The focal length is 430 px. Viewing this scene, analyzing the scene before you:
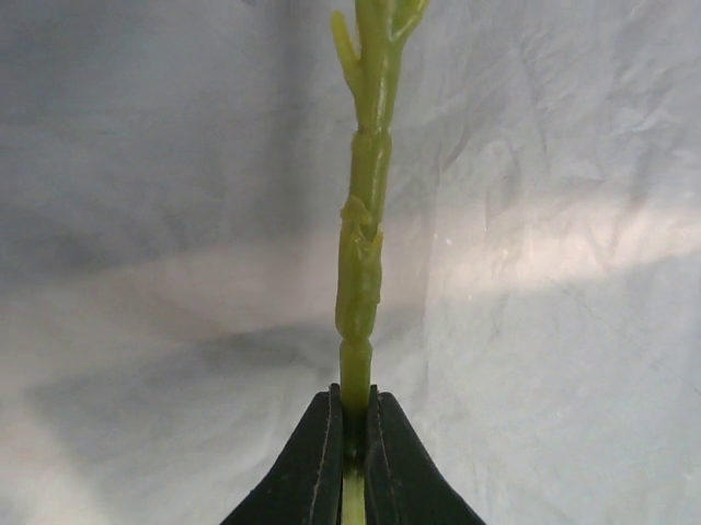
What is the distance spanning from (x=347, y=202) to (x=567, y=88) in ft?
0.170

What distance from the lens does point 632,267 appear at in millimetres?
98

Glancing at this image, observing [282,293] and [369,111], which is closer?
[369,111]

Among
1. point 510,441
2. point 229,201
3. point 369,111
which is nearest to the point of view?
point 369,111

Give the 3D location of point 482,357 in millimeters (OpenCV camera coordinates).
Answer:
(32, 22, 105)

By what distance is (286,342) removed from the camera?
0.334 feet

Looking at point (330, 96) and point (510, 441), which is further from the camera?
point (510, 441)

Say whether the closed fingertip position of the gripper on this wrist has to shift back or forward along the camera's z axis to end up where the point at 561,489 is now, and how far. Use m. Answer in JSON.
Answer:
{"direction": "forward", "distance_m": 0.026}

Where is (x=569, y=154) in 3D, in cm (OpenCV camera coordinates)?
(4.5, -2.3, 8.9)

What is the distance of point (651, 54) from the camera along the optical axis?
83 mm

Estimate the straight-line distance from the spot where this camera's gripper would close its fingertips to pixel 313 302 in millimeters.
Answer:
27

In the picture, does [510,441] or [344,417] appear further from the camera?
[510,441]

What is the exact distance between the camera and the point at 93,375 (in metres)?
0.103

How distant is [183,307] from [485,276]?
6.9cm

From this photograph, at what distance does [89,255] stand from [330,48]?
0.066 m

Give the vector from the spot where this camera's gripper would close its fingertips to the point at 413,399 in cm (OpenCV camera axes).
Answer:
(1.5, 0.1, 1.3)

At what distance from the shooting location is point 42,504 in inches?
4.52

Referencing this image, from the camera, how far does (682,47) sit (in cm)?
8.2

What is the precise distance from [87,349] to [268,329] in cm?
4.3

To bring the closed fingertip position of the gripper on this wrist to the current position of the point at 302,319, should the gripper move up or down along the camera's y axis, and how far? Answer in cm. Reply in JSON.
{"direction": "up", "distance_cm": 2.1}

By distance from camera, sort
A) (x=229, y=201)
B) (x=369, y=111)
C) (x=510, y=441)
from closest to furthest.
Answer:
1. (x=369, y=111)
2. (x=229, y=201)
3. (x=510, y=441)

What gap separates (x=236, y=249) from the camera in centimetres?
9.3

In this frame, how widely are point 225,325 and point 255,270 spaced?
1.6cm

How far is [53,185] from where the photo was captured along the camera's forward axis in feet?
0.284

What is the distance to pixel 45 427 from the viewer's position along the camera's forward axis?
10.7cm

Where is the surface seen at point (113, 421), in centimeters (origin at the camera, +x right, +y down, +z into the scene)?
(-6.0, 3.9, 10.7)

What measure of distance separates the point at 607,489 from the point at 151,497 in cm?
12.9
